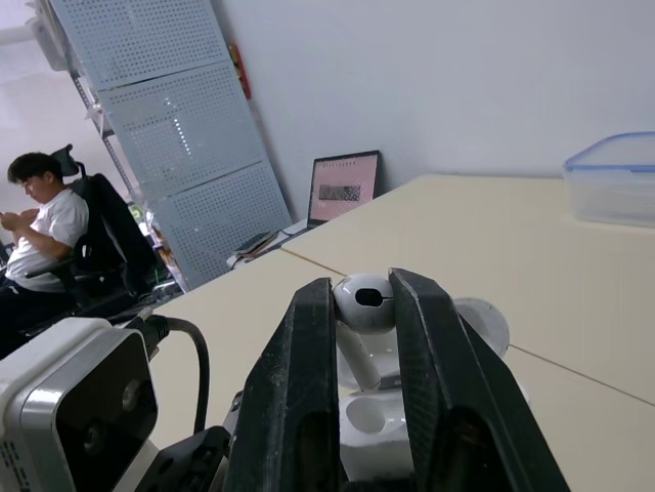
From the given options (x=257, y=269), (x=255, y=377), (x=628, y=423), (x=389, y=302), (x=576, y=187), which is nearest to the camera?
(x=255, y=377)

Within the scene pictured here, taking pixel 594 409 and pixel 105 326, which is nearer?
pixel 105 326

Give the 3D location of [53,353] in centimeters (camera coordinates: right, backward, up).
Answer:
(-7.7, -10.8, -2.9)

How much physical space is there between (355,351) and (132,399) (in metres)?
0.077

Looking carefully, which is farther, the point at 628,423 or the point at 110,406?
the point at 628,423

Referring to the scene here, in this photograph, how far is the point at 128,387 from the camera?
124 mm

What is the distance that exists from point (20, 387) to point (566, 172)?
60.8 centimetres

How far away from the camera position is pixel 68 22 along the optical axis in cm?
119.8

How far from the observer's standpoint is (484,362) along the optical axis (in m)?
0.066

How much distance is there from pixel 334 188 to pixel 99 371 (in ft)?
3.912

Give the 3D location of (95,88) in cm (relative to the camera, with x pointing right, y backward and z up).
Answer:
(-76.2, -126.8, 52.2)

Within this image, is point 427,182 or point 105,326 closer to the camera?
point 105,326

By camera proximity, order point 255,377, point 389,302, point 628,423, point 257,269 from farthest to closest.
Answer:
1. point 257,269
2. point 628,423
3. point 389,302
4. point 255,377

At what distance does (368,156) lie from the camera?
3.665 ft

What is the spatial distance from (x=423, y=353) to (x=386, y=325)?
26mm

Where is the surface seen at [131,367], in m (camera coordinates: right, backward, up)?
(-0.064, -0.126, -0.038)

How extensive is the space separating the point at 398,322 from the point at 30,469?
9.8cm

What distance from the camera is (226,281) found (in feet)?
2.414

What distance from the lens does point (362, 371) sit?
0.110 meters

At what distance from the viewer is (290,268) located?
710 mm

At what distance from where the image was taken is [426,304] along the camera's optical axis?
3.04 inches

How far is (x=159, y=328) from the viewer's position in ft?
0.507

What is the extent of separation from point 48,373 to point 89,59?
4.850 ft
